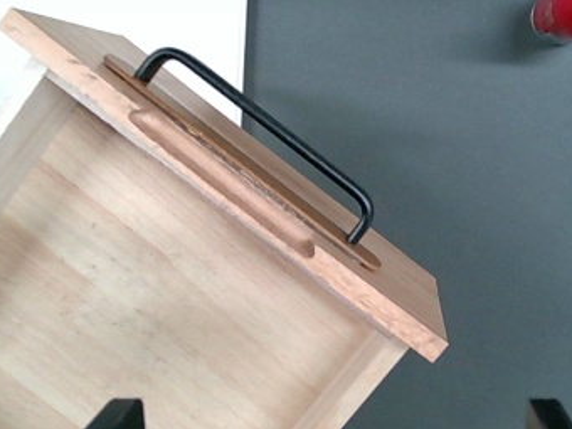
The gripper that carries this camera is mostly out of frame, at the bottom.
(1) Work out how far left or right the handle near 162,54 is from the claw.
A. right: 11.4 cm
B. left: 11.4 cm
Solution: B.
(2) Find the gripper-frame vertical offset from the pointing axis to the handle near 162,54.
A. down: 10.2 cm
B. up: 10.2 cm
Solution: B.
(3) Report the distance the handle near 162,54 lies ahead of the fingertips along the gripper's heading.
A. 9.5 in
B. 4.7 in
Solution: A.
